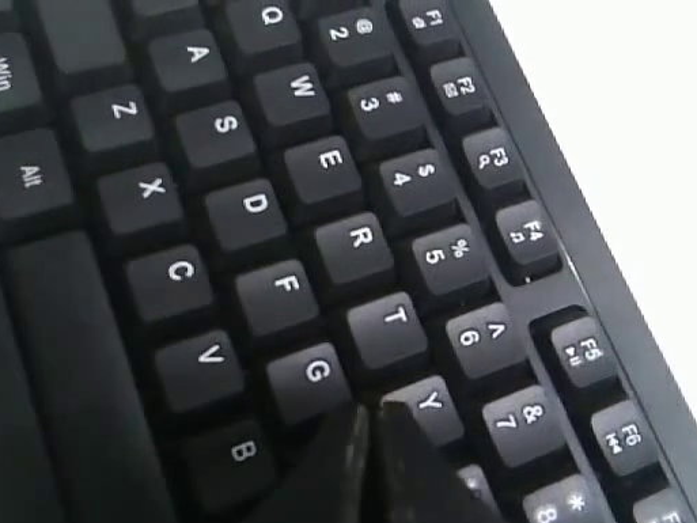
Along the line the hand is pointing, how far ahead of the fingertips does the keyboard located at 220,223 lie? 3.3 centimetres
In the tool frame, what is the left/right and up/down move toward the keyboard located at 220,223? 3.0 centimetres to the left / 4.0 centimetres up
